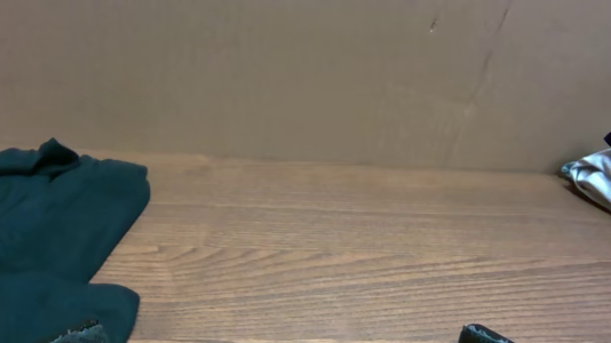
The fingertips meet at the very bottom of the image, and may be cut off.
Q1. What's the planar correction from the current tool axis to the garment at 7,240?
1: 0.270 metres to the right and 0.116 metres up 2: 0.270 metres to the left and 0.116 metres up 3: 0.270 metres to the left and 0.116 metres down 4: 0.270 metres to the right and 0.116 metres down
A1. 3: 0.270 metres to the left and 0.116 metres down

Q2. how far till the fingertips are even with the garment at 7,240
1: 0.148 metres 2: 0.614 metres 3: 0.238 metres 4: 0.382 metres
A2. 3: 0.238 metres

